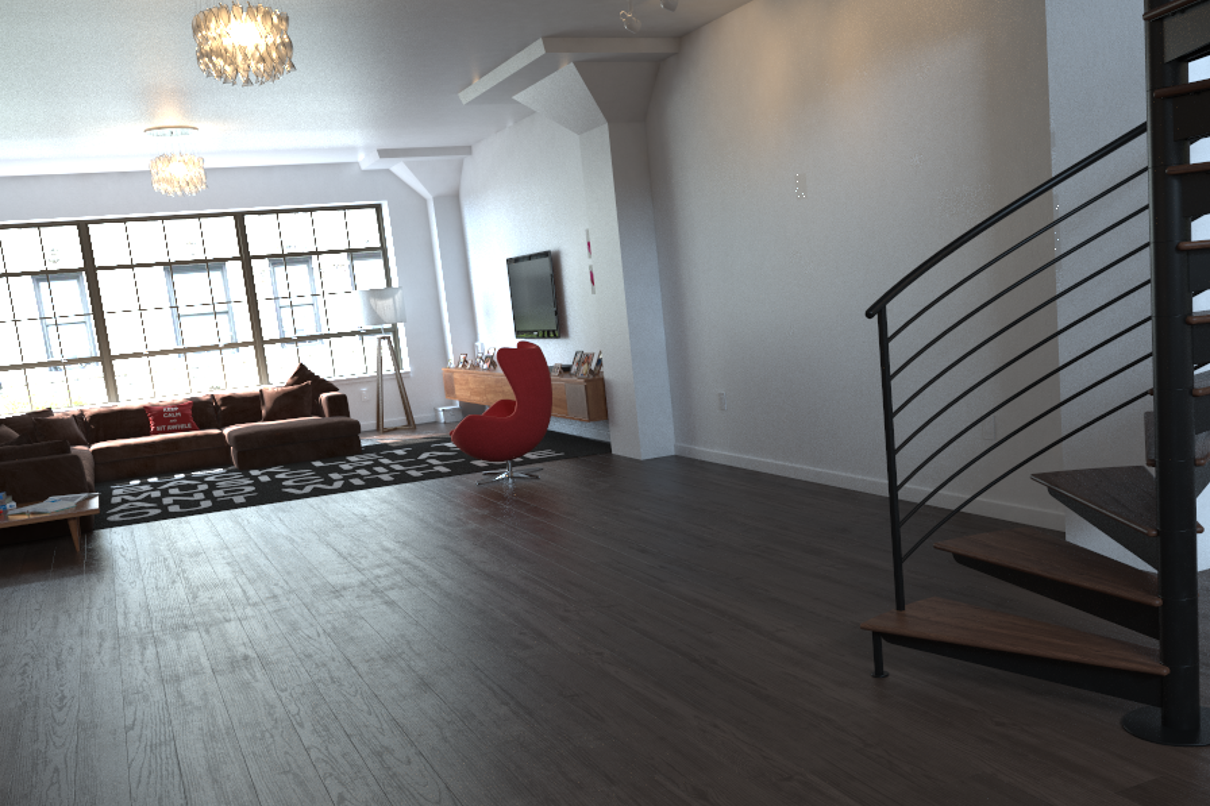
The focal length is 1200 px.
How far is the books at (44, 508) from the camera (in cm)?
766.0
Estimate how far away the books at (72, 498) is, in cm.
803.1
